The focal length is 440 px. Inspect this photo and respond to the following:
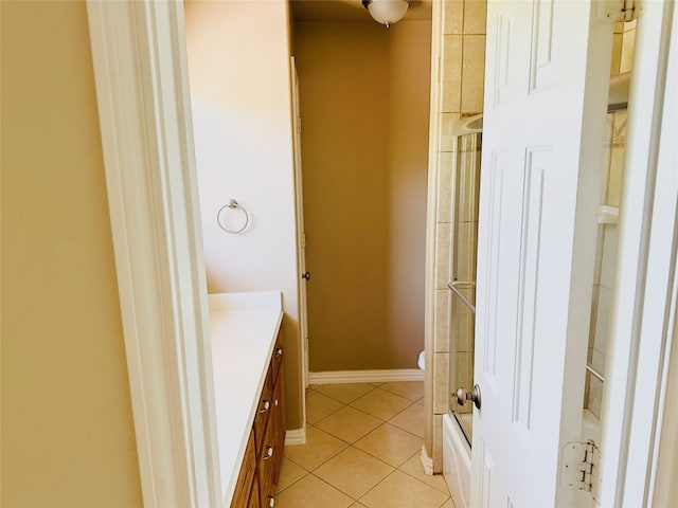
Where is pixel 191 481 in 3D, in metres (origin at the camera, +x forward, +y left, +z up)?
(0.63, 0.21, -0.33)

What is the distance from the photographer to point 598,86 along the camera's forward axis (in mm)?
654

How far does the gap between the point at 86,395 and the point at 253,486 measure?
1102 mm

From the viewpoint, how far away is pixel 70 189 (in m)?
0.56

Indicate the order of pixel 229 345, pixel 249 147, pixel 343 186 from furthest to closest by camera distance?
pixel 343 186 → pixel 249 147 → pixel 229 345

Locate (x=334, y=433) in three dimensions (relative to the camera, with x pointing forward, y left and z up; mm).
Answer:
(2771, 30, -1142)

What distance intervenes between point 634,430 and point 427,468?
6.44 feet

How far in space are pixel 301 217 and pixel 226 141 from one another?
696mm

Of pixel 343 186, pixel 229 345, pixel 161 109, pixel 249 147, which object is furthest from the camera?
pixel 343 186

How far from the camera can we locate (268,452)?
183 cm

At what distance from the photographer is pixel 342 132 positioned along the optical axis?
10.1 ft

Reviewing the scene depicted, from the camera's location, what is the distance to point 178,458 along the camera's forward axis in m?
0.61

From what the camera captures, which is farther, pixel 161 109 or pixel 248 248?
pixel 248 248

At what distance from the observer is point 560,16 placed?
0.74 metres

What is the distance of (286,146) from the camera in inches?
92.8

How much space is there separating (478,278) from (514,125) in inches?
19.0

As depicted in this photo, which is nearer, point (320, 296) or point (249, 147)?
point (249, 147)

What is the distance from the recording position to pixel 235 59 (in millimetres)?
2271

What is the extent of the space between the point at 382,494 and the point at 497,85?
203 centimetres

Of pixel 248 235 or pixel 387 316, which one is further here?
pixel 387 316

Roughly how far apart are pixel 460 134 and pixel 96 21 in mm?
1734

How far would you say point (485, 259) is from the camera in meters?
1.19

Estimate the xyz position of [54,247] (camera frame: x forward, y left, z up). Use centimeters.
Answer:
(57, 37, 1)
